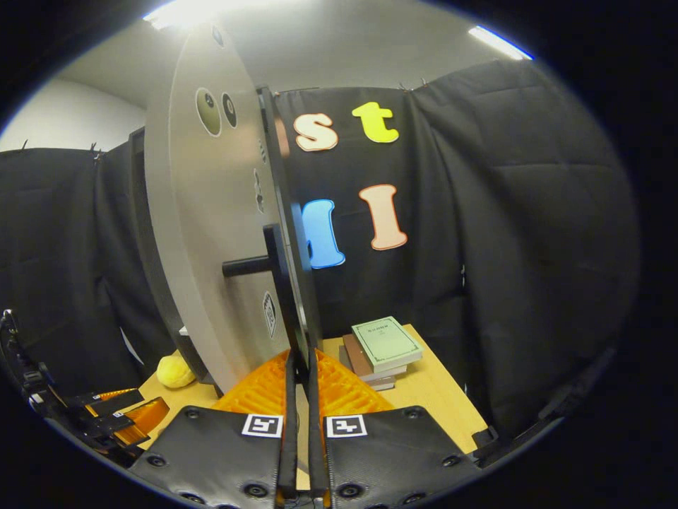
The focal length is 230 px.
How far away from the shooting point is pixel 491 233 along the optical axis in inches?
29.02

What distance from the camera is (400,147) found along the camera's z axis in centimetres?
93.5

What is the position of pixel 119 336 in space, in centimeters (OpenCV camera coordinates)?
(-99.9, 44.1, 60.2)

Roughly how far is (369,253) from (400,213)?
0.25 m

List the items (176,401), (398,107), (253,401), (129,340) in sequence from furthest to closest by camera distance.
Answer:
(398,107), (129,340), (176,401), (253,401)

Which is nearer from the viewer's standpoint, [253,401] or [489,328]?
[253,401]

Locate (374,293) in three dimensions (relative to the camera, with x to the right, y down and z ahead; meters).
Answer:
(0.166, 0.197, 1.013)

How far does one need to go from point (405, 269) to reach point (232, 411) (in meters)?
1.02

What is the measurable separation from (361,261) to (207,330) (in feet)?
2.99

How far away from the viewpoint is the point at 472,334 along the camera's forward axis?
0.85 m

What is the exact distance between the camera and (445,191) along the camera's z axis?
89.9 centimetres

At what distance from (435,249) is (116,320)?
1527mm

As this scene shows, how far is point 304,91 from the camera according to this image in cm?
82.9

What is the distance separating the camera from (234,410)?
6.1 centimetres

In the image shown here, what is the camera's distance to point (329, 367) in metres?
0.11

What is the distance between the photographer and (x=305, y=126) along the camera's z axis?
84.9cm

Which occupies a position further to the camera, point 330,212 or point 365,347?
point 330,212

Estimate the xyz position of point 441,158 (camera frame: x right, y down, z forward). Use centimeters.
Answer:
(48.2, -48.7, 87.5)

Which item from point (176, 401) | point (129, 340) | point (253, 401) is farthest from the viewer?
point (129, 340)

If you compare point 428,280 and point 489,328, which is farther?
point 428,280

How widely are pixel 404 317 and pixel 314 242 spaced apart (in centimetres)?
61.0

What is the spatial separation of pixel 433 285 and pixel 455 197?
17.93 inches

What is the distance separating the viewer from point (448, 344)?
987 mm
